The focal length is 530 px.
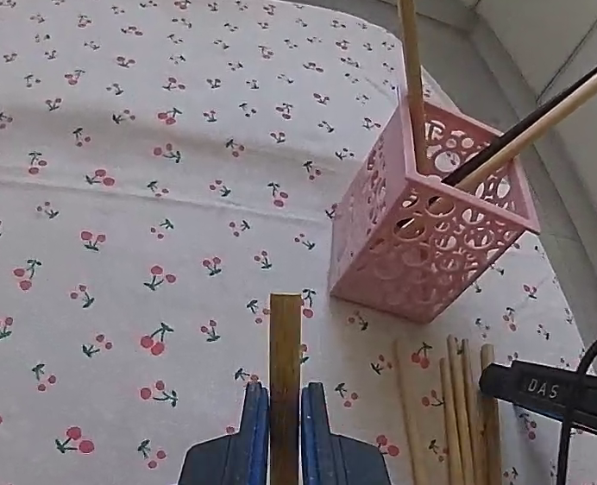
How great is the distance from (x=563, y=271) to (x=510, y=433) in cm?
66.4

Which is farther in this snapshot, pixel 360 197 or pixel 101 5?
pixel 101 5

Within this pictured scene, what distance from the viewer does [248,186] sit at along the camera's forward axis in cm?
33.5

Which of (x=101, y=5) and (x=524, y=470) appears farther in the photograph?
(x=101, y=5)

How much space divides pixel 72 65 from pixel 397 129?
231mm

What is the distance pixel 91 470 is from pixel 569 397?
8.27 inches

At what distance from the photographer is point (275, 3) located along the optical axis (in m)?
0.48

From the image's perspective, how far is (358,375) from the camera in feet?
0.92

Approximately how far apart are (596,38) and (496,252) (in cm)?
86.8

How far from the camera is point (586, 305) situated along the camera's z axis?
82.8 cm

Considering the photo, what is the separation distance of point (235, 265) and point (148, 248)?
0.160 feet

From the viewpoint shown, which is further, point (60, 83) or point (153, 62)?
point (153, 62)

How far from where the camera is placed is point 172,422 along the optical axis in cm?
23.0

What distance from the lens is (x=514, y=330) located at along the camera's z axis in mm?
344

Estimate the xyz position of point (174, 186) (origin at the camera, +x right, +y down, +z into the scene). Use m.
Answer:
(-0.074, -0.034, 0.315)

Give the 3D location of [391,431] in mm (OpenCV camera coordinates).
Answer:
(49, 99, 266)

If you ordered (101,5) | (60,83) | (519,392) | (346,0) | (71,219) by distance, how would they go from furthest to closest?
1. (346,0)
2. (101,5)
3. (60,83)
4. (71,219)
5. (519,392)

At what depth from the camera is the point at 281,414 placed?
0.12 meters

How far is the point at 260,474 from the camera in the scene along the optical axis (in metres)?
0.09

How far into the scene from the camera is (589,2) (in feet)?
2.87

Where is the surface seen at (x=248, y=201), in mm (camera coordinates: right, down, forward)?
(-30, -25, 328)

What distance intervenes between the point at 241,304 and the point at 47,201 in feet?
0.41

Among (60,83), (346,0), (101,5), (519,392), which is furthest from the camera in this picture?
(346,0)
